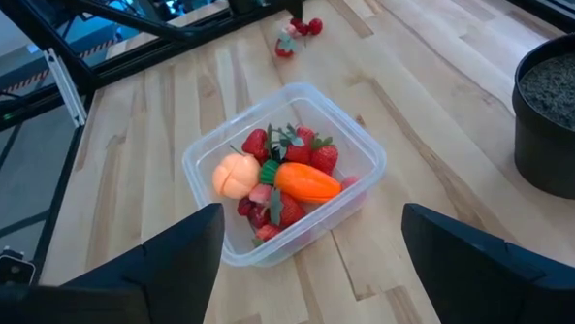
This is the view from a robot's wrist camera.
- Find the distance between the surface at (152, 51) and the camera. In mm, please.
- The depth is 659 mm.
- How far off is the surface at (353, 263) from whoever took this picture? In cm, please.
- Roughly 28.9 cm from the viewpoint.
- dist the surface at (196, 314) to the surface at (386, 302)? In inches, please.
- roughly 8.8 in
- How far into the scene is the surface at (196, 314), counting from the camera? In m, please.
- Roughly 0.082 m.
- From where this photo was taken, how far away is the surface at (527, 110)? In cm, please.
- Maybe 23.2 cm.
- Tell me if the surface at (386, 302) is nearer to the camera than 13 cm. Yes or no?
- no
